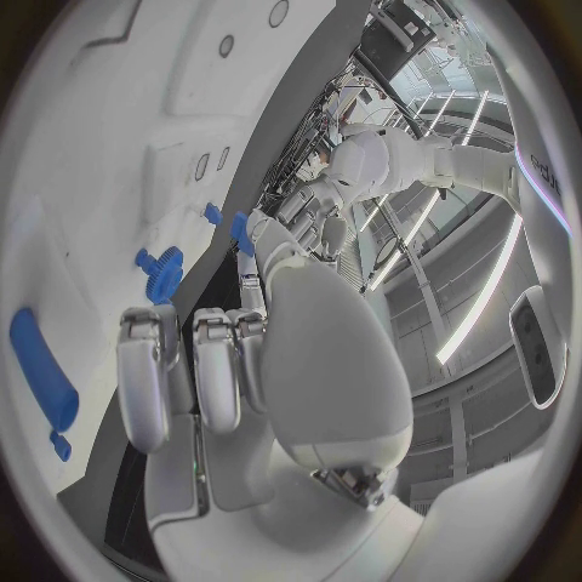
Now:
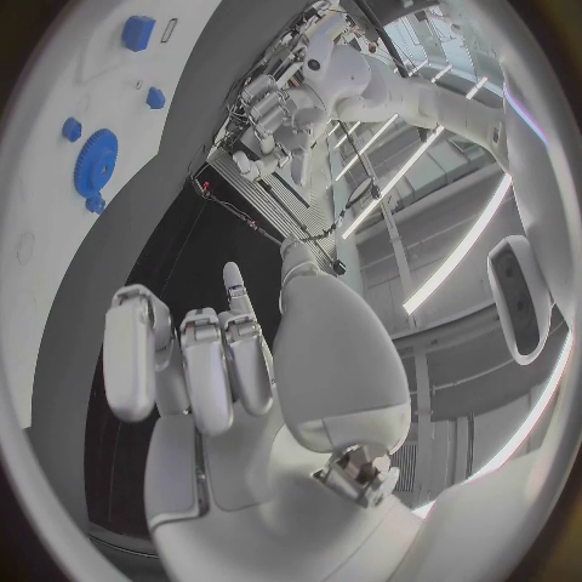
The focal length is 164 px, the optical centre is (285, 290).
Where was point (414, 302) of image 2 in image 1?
[448, 350]
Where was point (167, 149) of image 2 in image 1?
[216, 239]
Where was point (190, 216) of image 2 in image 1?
[227, 279]
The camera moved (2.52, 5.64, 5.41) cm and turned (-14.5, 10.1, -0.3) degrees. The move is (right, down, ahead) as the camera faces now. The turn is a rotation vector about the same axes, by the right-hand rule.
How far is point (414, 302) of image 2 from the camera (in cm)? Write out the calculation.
Match in image 1: (448, 350)
Lens distortion: too large to triangulate
Estimated depth ≈ 147.2 cm
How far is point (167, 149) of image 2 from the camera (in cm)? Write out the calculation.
Match in image 1: (216, 239)
Lens distortion: too large to triangulate
Estimated depth ≈ 25.1 cm
